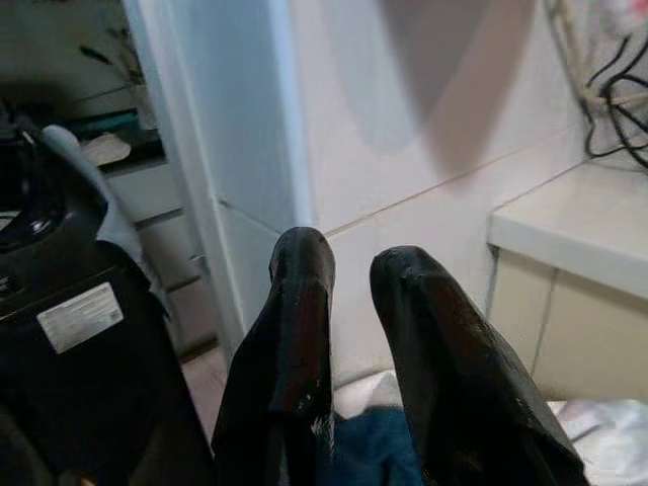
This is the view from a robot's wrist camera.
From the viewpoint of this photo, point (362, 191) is 28.4 cm away.
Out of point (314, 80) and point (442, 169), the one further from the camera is point (442, 169).
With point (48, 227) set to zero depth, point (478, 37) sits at -9.3 cm.
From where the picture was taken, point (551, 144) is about 42.5 cm away.
